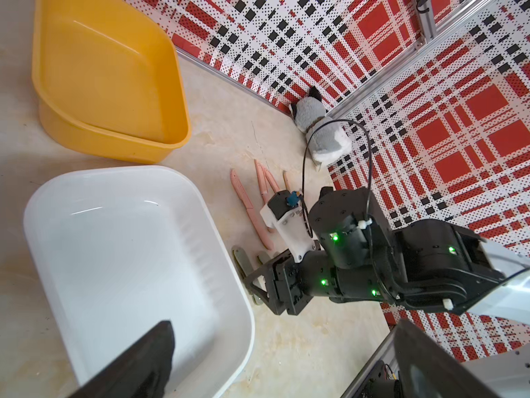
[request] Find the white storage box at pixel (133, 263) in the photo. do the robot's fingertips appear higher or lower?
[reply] lower
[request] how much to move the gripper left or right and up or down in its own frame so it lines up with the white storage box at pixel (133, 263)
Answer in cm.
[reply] 18 cm to the left, 10 cm down
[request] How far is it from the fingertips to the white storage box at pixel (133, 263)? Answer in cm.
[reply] around 26 cm
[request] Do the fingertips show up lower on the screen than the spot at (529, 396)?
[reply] no
